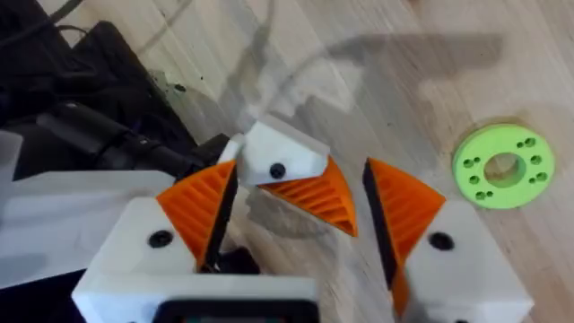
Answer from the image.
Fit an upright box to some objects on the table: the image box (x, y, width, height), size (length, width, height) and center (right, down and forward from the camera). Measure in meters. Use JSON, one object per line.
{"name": "green round disc", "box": [453, 124, 102, 85], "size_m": [0.089, 0.086, 0.021], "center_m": [0.218, 0.004, 0.336]}

